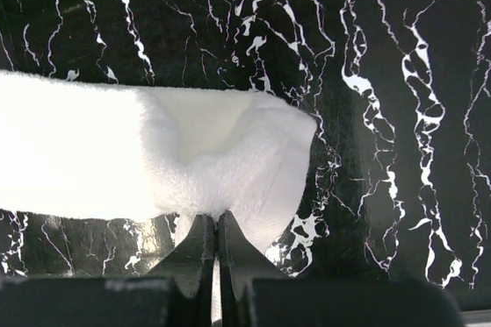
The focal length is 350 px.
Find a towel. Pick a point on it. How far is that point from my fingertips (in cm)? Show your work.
Where the fingertips would meet: pixel (216, 217), depth ≈ 14.9 cm
Towel: pixel (30, 143), depth ≈ 29.5 cm
Forward = object depth - fingertip depth = 29.5 - 14.9 = 14.6 cm
Right of the fingertips ≈ -16.2 cm
Down from the fingertips ≈ -4.5 cm
Distance = √(forward² + right² + down²) = √(14.6² + (-16.2)² + (-4.5)²) = 22.3 cm
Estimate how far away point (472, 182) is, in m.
0.338
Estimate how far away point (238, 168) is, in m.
0.171
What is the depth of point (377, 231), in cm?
35.9
